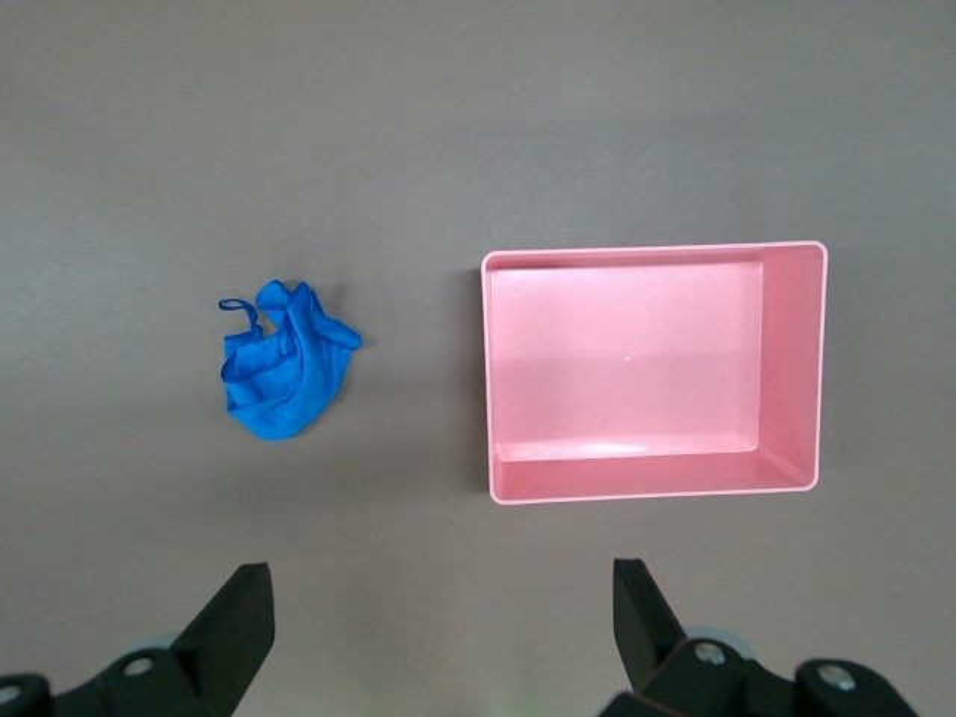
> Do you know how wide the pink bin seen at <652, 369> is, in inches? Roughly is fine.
The real-world width of the pink bin seen at <652, 369> is close to 13in.
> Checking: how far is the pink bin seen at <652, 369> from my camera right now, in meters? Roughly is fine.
In camera coordinates, the pink bin seen at <652, 369> has a depth of 0.64m.
